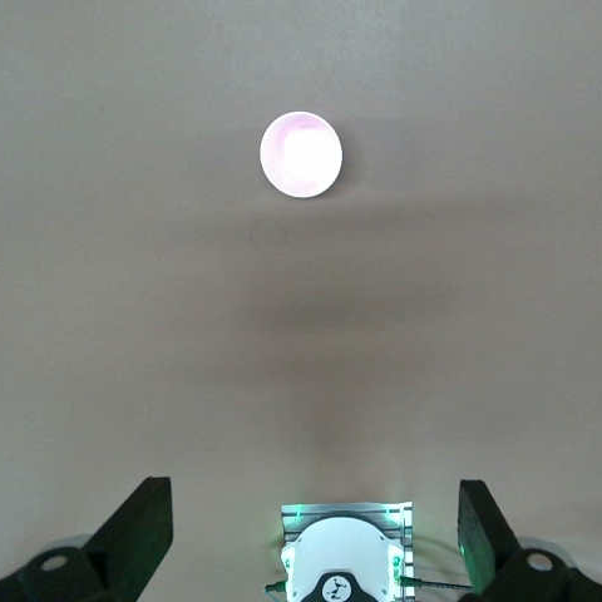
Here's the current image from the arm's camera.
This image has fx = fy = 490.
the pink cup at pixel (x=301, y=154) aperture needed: 8 centimeters.
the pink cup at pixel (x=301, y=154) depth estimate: 50 centimeters.
